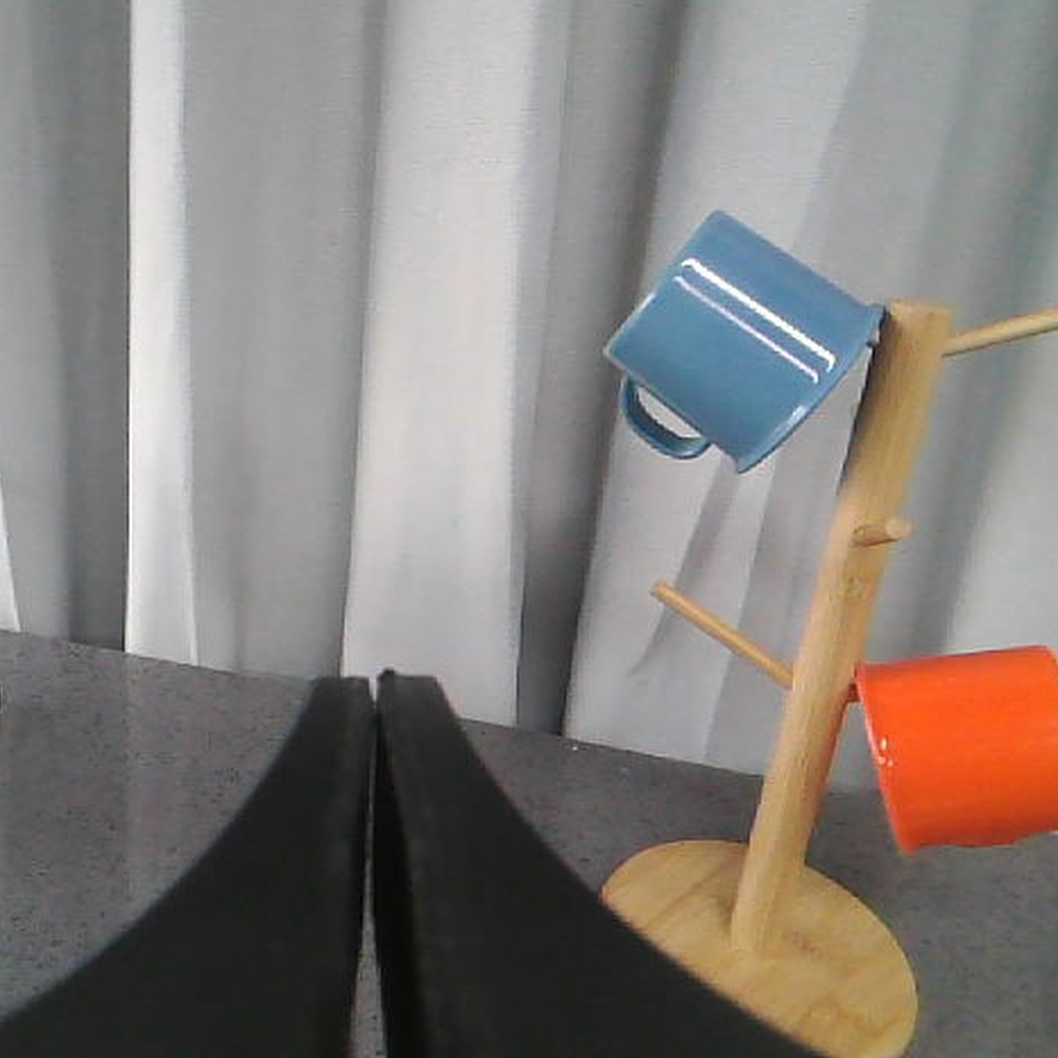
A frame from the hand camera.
Tell me if the cup located at x=741, y=338 would slide into a 0.1 m opening without touching the sides.
Yep.
